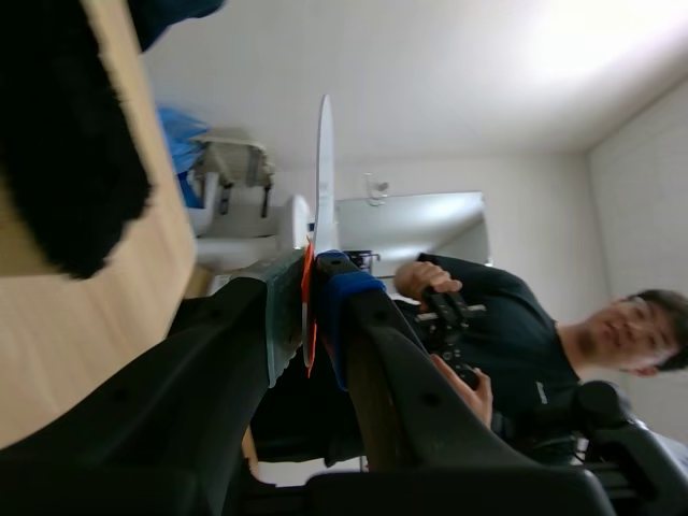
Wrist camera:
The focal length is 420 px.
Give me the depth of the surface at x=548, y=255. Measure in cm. I'd estimate 234.2 centimeters.
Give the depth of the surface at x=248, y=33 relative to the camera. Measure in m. Close to 1.344 meters.
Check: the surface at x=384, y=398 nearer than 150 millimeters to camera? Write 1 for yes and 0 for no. 1
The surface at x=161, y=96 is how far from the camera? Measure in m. 1.656 meters.
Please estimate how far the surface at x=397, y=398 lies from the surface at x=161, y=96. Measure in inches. The distance is about 74.0 inches.
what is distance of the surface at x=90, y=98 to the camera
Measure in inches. About 6.4 inches from the camera.
